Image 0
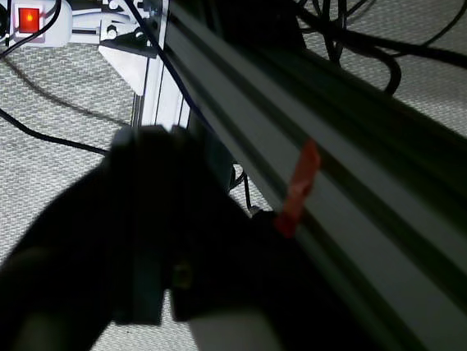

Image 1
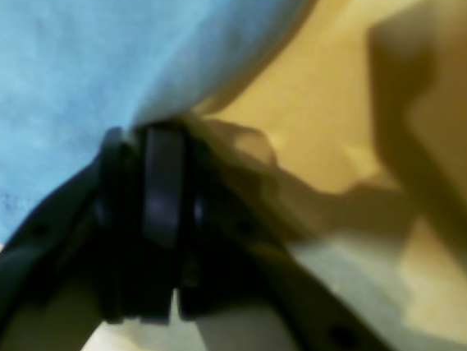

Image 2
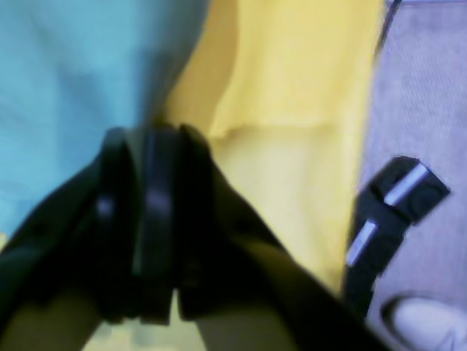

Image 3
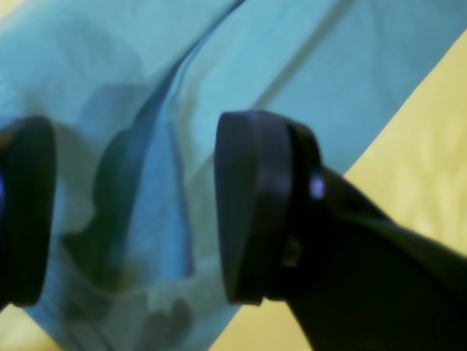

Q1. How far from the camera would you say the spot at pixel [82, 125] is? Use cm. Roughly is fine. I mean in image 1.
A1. 13

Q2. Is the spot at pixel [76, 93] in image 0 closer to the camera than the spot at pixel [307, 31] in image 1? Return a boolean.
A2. False

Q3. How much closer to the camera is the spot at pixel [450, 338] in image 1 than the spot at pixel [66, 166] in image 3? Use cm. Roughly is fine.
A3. 2

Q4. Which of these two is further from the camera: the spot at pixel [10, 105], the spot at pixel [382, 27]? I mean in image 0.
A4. spot at pixel [382, 27]

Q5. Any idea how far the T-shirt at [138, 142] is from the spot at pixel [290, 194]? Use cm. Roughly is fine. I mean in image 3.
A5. 8

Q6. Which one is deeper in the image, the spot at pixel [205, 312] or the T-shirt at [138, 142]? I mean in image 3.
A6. spot at pixel [205, 312]

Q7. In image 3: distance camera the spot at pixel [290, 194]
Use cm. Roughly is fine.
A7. 9

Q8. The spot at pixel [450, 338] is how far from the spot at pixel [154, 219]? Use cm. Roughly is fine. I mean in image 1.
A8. 8

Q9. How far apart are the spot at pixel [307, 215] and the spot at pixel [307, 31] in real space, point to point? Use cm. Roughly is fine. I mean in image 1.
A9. 4

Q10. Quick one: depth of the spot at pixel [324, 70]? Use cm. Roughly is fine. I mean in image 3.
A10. 22

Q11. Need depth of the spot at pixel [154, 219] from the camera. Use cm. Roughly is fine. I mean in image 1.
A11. 9

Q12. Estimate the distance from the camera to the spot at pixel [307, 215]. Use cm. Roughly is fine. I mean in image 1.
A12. 11

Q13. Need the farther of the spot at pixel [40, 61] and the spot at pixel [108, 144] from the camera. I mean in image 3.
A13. spot at pixel [108, 144]

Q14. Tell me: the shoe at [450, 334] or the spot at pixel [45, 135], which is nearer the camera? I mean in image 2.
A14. spot at pixel [45, 135]

